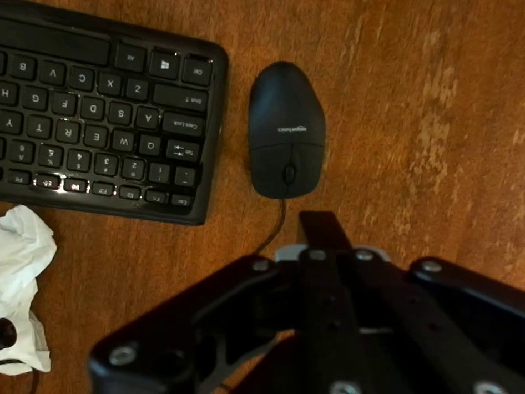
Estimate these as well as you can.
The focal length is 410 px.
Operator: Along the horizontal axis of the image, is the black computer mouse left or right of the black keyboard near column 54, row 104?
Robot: right
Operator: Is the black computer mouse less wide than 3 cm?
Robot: No.
